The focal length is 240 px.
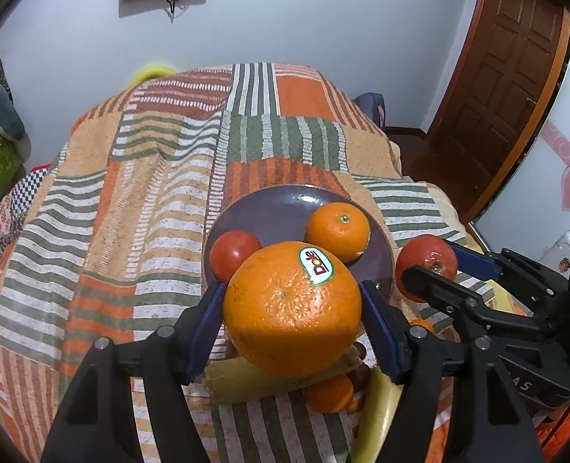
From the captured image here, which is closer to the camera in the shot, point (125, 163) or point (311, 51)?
point (125, 163)

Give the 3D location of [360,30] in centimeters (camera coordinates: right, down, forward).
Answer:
(44.9, -122.4, 99.5)

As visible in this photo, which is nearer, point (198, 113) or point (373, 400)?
point (373, 400)

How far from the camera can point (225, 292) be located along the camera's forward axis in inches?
4.37

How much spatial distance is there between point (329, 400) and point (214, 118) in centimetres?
42.7

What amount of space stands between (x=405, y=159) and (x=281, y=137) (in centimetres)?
160.2

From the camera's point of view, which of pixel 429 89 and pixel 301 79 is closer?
pixel 301 79

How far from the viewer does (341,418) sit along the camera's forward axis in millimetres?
153

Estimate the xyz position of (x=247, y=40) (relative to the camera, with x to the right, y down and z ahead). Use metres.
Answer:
(-0.204, -0.974, 0.908)

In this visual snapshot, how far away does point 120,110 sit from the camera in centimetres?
32.5

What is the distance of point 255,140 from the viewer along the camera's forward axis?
1.222 feet

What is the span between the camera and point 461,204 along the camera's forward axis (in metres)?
1.38

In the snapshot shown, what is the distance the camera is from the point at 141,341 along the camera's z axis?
0.07 meters

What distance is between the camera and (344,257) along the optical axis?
23.5 cm

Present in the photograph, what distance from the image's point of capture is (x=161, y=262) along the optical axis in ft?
0.73

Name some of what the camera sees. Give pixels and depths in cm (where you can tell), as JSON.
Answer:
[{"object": "Dole sticker", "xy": [317, 266], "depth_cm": 10.2}, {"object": "striped patchwork blanket", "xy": [138, 191], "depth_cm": 28.1}, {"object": "small tomato", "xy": [235, 255], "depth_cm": 20.7}, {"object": "brown door", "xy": [501, 90]}, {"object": "dark purple plate", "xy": [277, 210], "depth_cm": 28.7}]

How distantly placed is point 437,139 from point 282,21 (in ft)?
5.59

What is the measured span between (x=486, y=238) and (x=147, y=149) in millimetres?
1539
